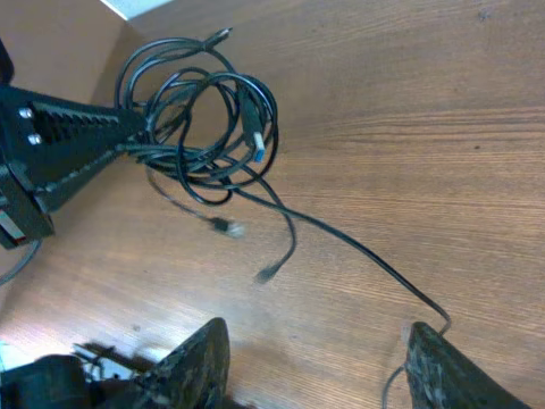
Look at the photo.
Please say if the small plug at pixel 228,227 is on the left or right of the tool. left
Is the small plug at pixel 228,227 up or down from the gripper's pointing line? down
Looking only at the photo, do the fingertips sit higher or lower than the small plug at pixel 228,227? lower
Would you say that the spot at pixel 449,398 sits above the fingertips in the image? no
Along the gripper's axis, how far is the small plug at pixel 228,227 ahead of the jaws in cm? about 37.5 centimetres
